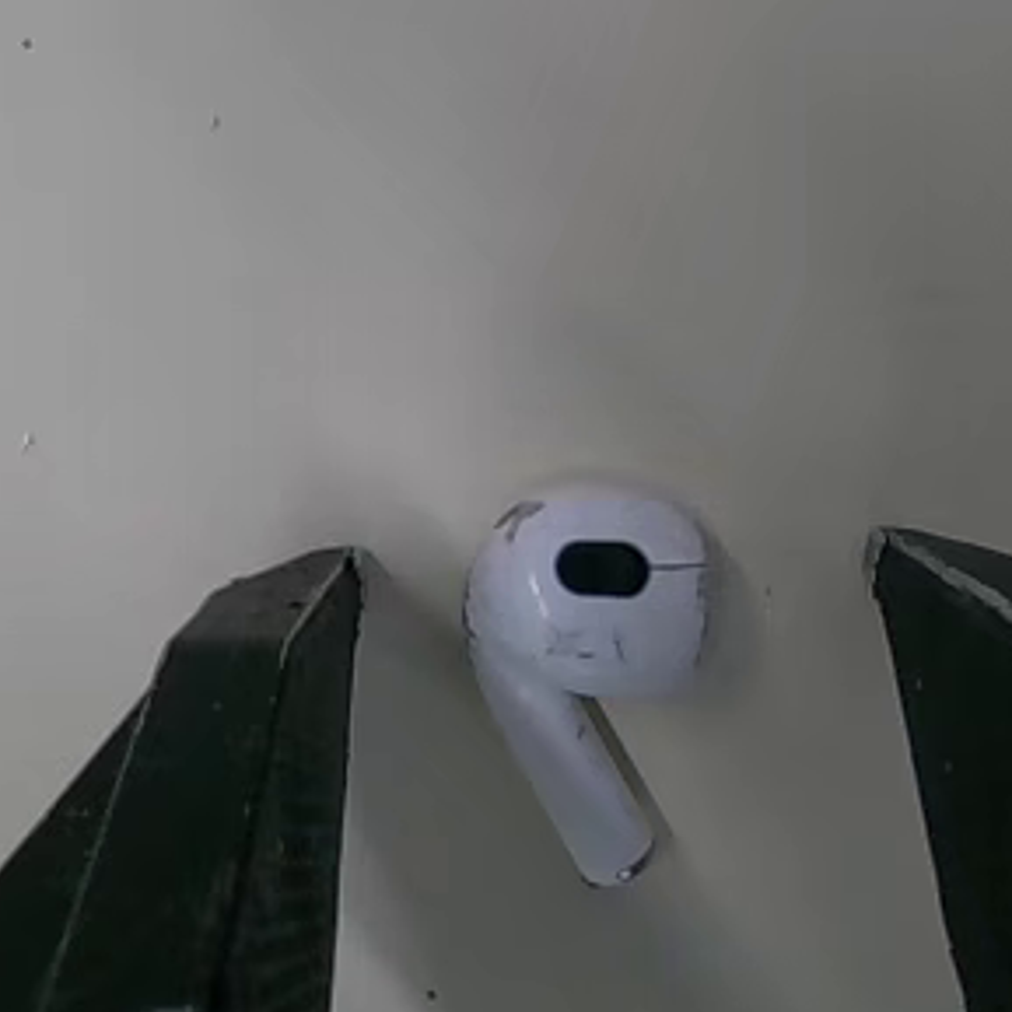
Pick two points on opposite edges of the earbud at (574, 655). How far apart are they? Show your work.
Actual size ~ 2.4 cm
Edge pixels: (540, 799), (615, 489)
Apparent size = sqrt((615 - 540)**2 + (799 - 489)**2) = 319 px
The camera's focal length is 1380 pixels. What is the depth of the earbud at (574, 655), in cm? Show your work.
Depth = focal length * actual size / apparent size = 1380 * 2.4 / 319 = 10.4 cm
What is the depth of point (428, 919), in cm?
10.8
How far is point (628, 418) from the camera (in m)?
0.10
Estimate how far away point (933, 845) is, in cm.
8.9
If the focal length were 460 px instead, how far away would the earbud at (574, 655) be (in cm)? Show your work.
Depth = focal length * actual size / apparent size = 460 * 2.4 / 319 = 3.5 cm
